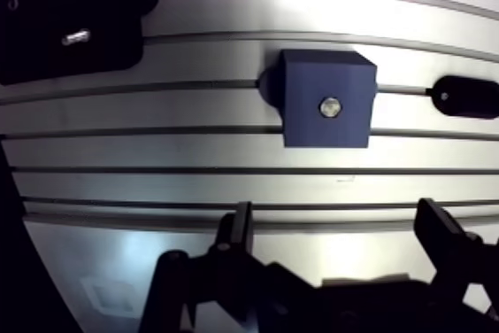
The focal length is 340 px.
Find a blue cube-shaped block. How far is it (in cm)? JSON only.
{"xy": [328, 75], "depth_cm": 26.1}
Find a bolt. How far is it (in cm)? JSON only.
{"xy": [330, 108], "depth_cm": 27.3}
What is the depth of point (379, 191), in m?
0.40
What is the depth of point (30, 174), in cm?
38.0
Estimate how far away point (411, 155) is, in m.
0.38
